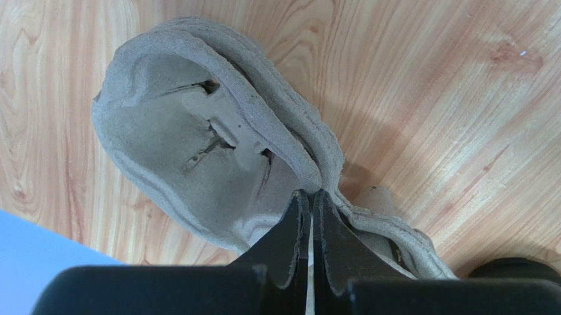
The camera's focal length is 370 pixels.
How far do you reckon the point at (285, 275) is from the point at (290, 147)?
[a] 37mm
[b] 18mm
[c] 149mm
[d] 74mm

[d]

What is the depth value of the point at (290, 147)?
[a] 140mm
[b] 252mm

[a]

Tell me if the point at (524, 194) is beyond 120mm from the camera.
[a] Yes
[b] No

[a]

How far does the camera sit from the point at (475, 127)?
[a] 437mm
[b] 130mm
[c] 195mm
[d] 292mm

[c]

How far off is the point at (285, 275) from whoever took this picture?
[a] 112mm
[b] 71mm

[b]

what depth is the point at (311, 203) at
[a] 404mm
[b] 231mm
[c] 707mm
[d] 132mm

[d]

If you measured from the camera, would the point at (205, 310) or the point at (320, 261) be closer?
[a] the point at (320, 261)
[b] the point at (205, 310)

[b]

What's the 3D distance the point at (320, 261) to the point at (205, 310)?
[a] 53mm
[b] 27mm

[a]

